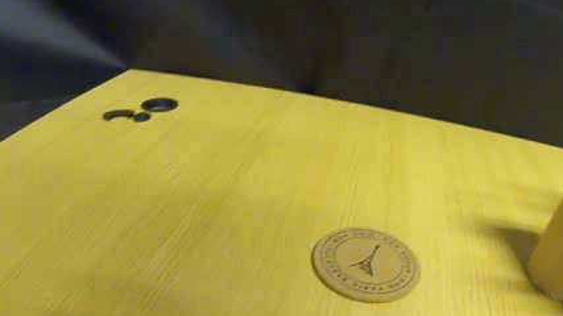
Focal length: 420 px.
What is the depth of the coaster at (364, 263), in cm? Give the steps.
Real size ~ 8.8 cm
Edges: (314, 248), (417, 282)
Size in pixels = sqrt((417 - 314)**2 + (282 - 248)**2) = 108 px
Distance from the camera = focal length * real size / size in pixels = 420 * 8.8 / 108 = 34.2 cm
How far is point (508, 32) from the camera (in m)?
0.486
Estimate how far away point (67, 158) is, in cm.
39.4
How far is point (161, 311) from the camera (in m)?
0.257
